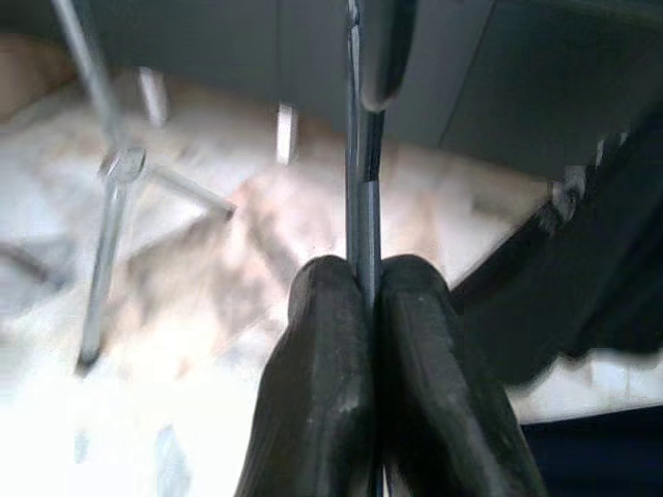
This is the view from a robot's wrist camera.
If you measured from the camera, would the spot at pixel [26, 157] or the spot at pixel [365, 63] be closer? The spot at pixel [365, 63].
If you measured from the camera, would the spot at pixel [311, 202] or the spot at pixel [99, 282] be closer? The spot at pixel [99, 282].
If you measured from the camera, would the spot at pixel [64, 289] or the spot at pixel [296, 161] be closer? The spot at pixel [64, 289].
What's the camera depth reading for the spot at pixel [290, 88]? 912 millimeters.
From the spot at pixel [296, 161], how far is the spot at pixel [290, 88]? 275 millimeters.
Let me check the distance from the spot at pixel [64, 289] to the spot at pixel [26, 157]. 442 millimeters.
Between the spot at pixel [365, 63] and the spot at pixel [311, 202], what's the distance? 1011 millimeters.
